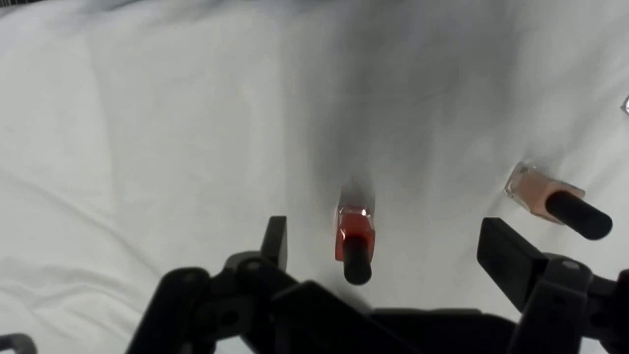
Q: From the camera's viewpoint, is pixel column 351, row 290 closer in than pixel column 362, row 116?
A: no
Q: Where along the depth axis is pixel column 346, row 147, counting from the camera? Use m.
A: approximately 0.280 metres
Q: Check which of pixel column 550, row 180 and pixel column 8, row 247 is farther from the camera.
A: pixel column 8, row 247
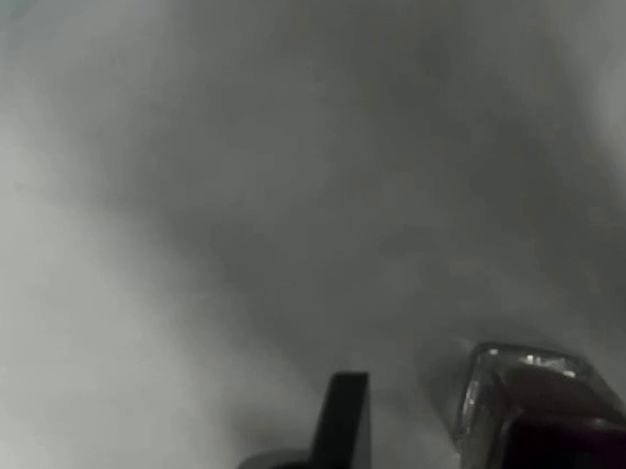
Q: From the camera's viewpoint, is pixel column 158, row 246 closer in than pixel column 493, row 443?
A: no
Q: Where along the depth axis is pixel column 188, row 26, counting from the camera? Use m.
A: approximately 0.169 metres
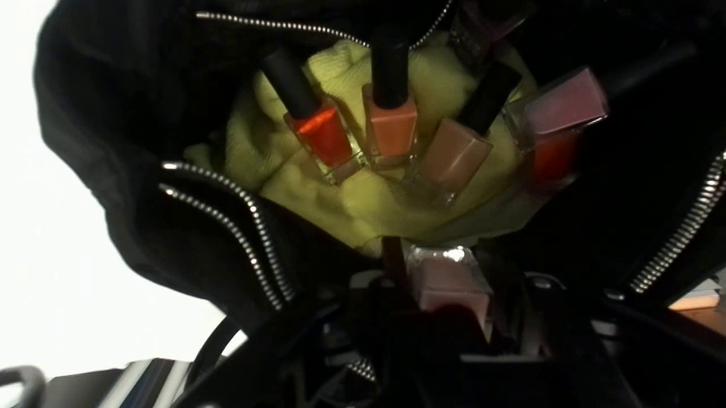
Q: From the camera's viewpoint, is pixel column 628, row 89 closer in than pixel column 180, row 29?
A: no
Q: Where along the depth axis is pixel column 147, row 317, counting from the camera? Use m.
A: approximately 0.370 metres
